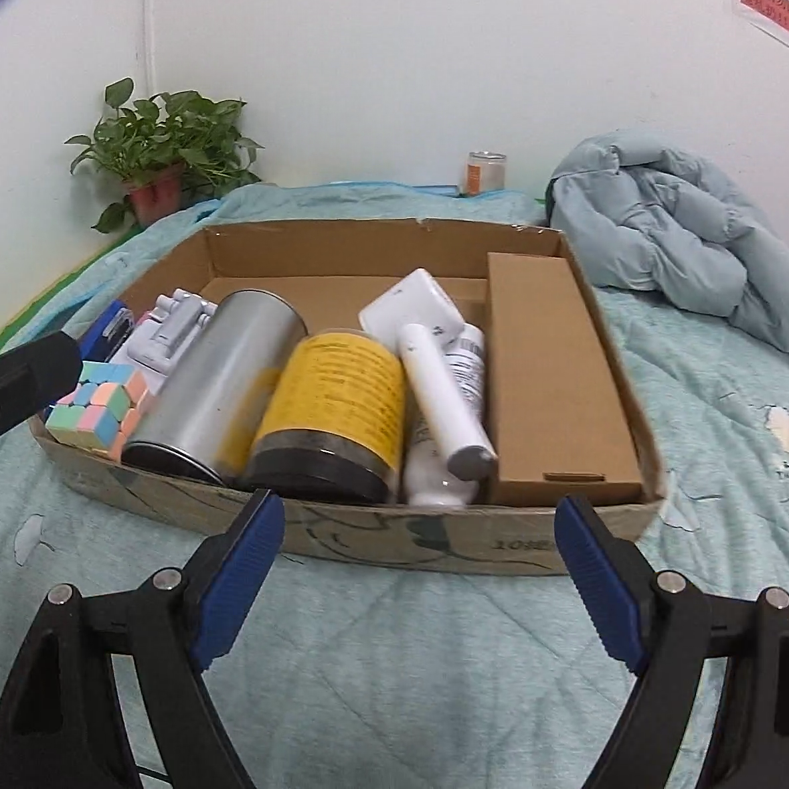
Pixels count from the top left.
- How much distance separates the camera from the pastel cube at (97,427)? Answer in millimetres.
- about 181 millimetres
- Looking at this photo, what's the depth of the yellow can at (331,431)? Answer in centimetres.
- about 19.5 centimetres
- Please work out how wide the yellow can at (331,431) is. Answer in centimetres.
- about 7.5 centimetres
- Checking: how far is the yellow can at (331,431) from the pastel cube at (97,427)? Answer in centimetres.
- about 14.4 centimetres
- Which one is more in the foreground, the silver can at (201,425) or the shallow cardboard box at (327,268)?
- the silver can
